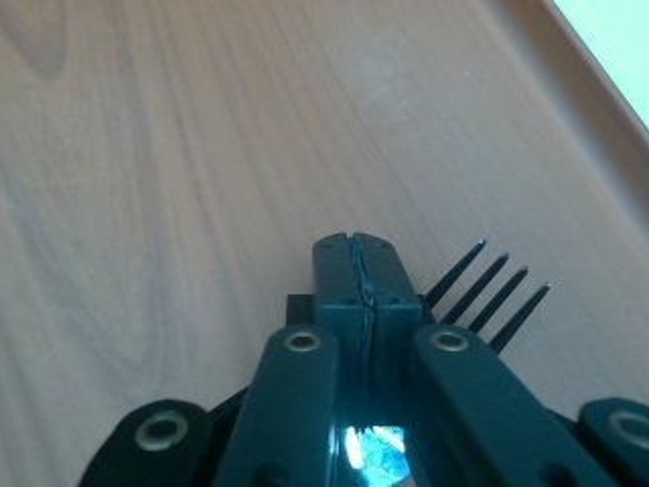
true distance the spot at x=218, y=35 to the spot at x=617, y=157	12.7 cm
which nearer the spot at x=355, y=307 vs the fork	the spot at x=355, y=307
